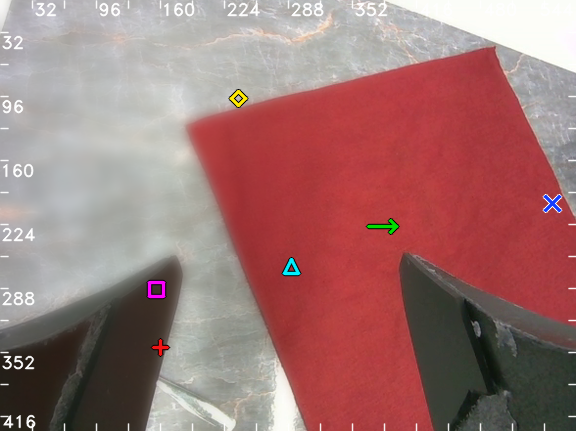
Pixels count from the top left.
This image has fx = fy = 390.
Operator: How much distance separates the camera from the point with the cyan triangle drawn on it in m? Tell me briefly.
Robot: I'd say 0.415 m.
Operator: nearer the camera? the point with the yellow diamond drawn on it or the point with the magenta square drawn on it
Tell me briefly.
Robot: It's the point with the magenta square drawn on it.
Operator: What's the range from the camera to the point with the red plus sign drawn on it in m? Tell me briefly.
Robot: Around 0.129 m.
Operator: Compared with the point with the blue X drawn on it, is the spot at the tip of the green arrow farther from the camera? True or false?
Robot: False.
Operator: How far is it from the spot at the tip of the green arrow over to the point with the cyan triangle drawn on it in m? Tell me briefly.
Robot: I'd say 0.143 m.
